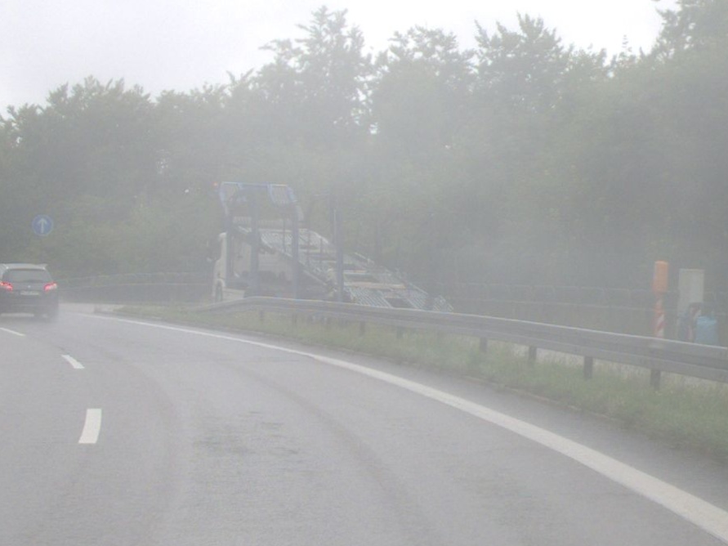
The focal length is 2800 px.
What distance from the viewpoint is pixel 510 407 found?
3040 centimetres

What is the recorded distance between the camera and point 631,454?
22.5 m

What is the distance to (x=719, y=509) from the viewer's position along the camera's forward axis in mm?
17711

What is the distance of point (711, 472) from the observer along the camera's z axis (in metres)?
21.0

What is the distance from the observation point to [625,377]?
106ft

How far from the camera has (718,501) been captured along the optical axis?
60.4ft
